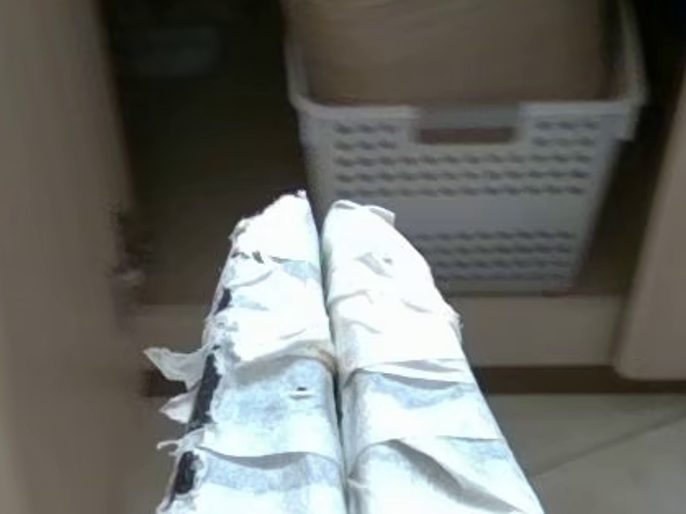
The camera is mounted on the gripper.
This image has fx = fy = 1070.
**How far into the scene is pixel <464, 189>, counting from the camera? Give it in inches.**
33.9 in

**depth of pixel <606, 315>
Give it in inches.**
34.8 in

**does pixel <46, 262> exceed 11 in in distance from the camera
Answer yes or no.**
yes

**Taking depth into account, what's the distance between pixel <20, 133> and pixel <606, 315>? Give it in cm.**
50.3 cm

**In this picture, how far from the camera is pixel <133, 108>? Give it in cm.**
112.7 cm

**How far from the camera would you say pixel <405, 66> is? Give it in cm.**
80.0 cm

